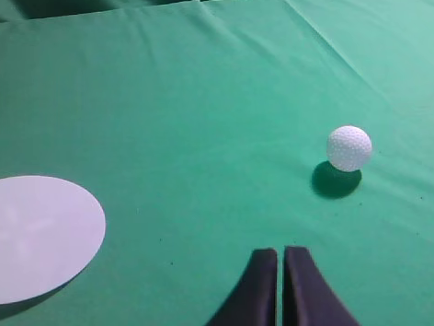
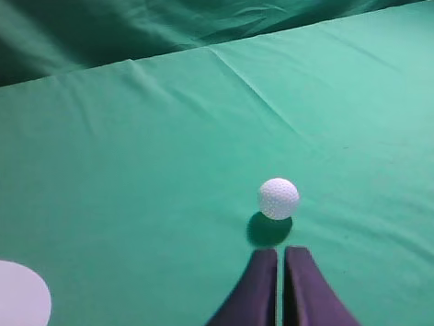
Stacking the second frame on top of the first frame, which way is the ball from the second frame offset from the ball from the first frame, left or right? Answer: left
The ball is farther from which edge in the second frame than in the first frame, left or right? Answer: right
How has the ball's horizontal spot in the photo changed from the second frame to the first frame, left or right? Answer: right
